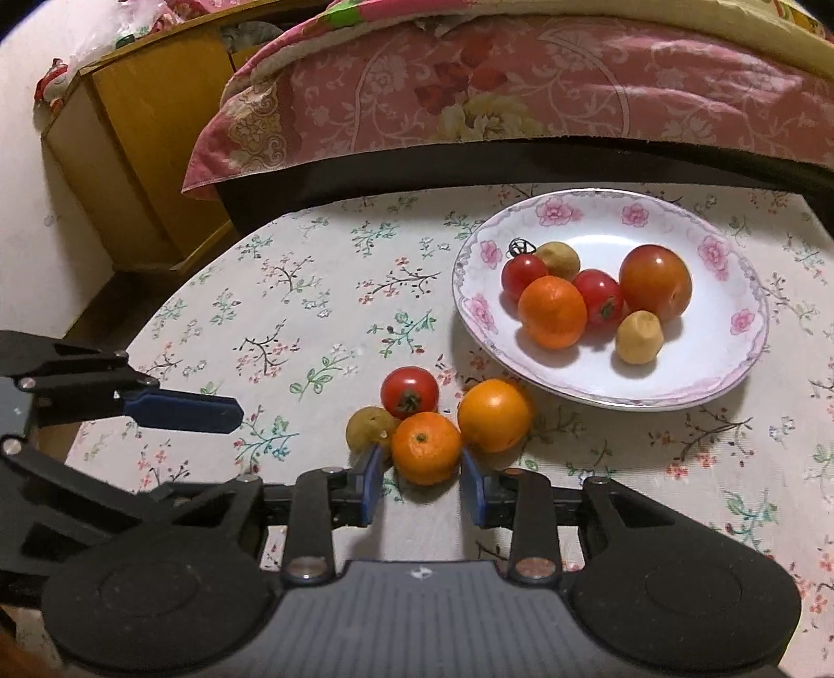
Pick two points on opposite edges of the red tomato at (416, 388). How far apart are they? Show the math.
Physical size ≈ 2.7 cm
Endpoints: (381, 399), (437, 383)
Size in the image = √((437 - 381)² + (399 - 383)²) = 58 px
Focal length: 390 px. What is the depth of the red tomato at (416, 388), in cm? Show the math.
Distance from the camera = focal length × physical size / size in the image = 390 × 2.7 / 58 = 18.2 cm
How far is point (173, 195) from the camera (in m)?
0.64
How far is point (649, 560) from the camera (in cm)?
5.1
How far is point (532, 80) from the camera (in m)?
0.24
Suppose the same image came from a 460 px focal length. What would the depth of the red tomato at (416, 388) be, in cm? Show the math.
Distance from the camera = focal length × physical size / size in the image = 460 × 2.7 / 58 = 21.4 cm
